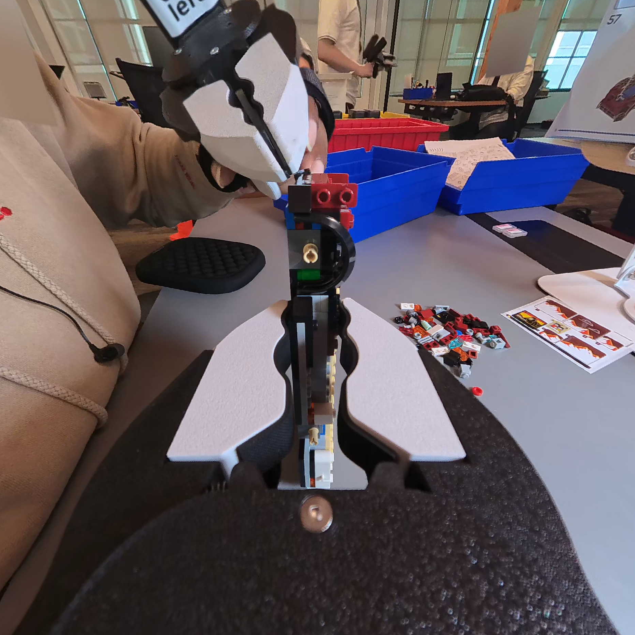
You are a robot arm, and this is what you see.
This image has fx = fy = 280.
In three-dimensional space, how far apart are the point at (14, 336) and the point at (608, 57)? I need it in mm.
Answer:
Looks like 567 mm.
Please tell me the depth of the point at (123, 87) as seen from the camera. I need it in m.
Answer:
The depth is 4.654 m.
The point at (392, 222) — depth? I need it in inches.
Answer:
The depth is 20.6 in.
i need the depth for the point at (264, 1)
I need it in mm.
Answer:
Close to 4894 mm.
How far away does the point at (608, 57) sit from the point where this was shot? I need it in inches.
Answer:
Maybe 11.0 in.
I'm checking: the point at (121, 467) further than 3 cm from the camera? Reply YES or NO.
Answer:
YES
